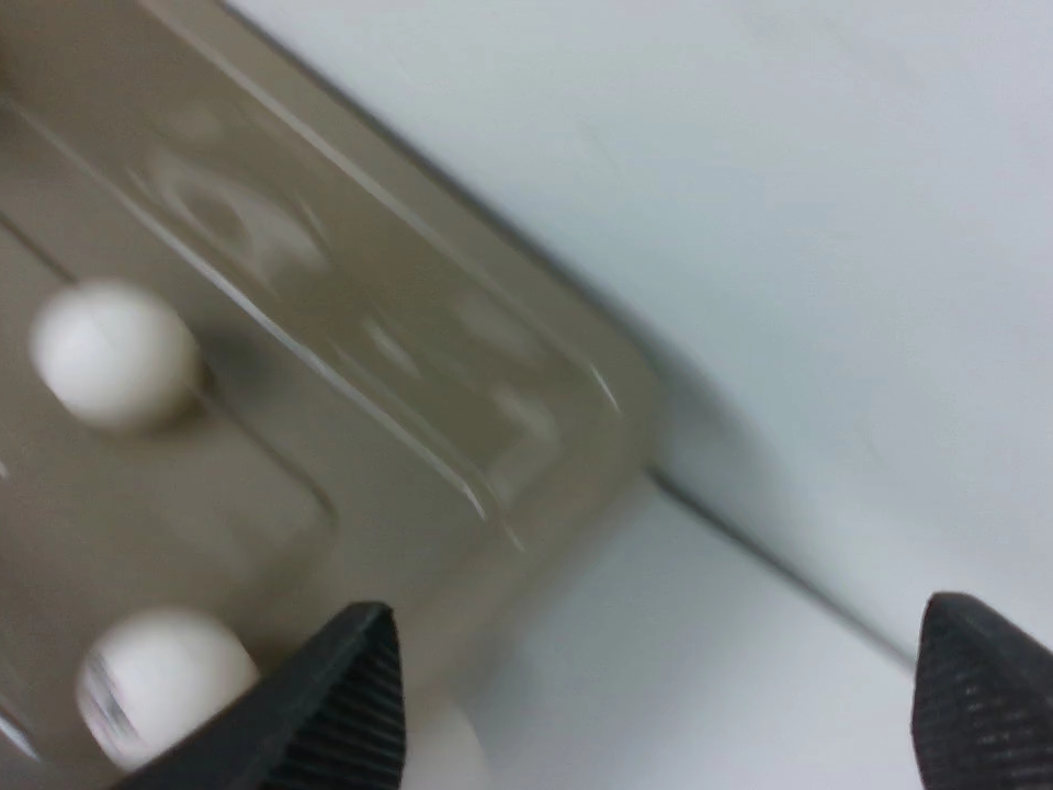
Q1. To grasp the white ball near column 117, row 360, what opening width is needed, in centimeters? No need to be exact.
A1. Maybe 4 centimeters.

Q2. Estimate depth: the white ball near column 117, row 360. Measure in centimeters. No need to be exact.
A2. About 30 centimeters from the camera.

